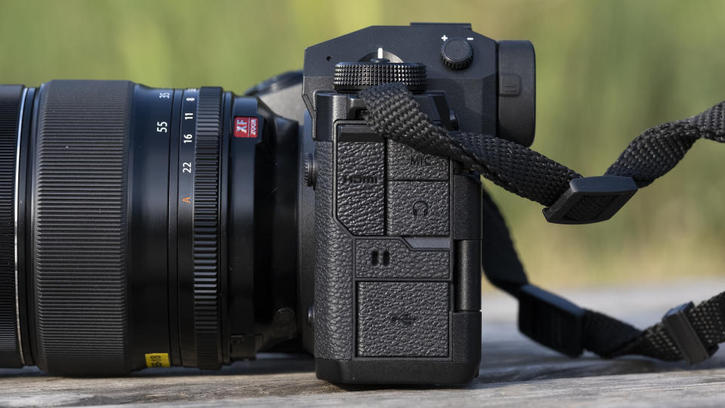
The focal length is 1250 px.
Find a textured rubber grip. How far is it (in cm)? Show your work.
Pixel: (81, 228)
Edge pixels: (81, 373), (84, 81)
Size in pixels = √((84 - 81)² + (373 - 81)²) = 292 px
True size ≈ 8.1 cm
Depth = focal length × true size / size in pixels = 1250 × 8.1 / 292 = 34.7 cm
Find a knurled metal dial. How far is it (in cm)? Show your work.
Pixel: (377, 75)
Edge pixels: (334, 75), (425, 74)
Size in pixels = √((425 - 334)² + (75 - 74)²) = 91 px
True size ≈ 2.4 cm
Depth = focal length × true size / size in pixels = 1250 × 2.4 / 91 = 33.0 cm
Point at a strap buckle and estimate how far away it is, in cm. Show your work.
Pixel: (594, 197)
Edge pixels: (544, 216), (636, 184)
Size in pixels = √((636 - 544)² + (216 - 184)²) = 97 px
True size ≈ 2.6 cm
Depth = focal length × true size / size in pixels = 1250 × 2.6 / 97 = 33.5 cm
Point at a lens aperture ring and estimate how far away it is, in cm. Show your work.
Pixel: (207, 228)
Edge pixels: (207, 88), (207, 369)
Size in pixels = 369 - 88 = 281 px
True size ≈ 7.8 cm
Depth = focal length × true size / size in pixels = 1250 × 7.8 / 281 = 34.7 cm
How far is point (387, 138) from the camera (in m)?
0.33
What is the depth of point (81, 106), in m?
0.35
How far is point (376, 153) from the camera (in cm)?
33.0
